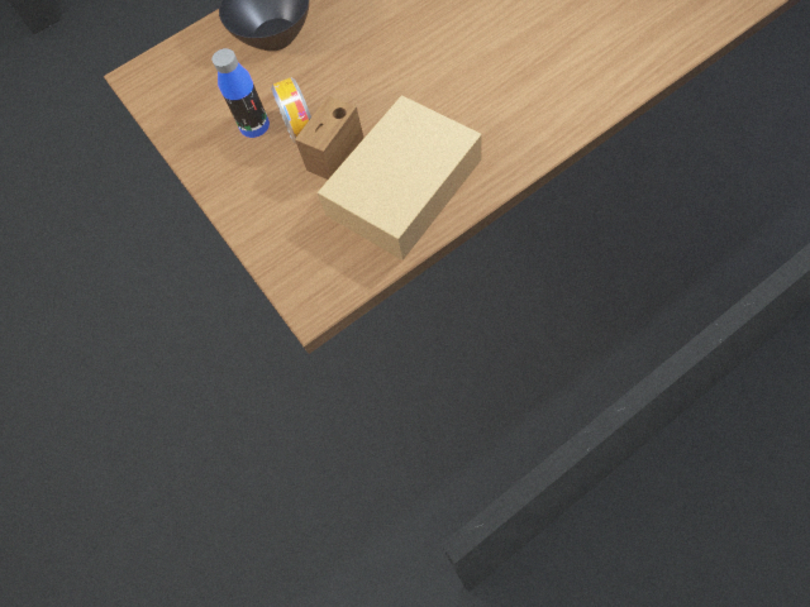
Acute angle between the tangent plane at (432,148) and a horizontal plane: 0 deg
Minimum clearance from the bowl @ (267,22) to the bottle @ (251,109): 85 millimetres
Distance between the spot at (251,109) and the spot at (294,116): 75 millimetres
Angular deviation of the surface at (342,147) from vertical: 0 deg
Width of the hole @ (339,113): 19 millimetres
